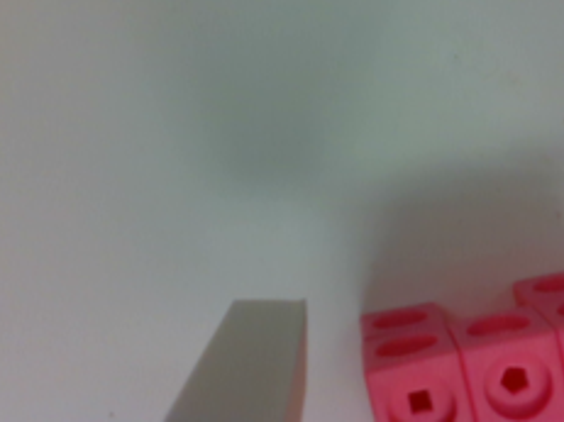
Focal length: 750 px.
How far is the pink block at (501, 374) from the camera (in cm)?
15.0
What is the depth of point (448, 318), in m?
0.18
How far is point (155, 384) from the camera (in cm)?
18.6
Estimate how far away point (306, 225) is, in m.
0.19
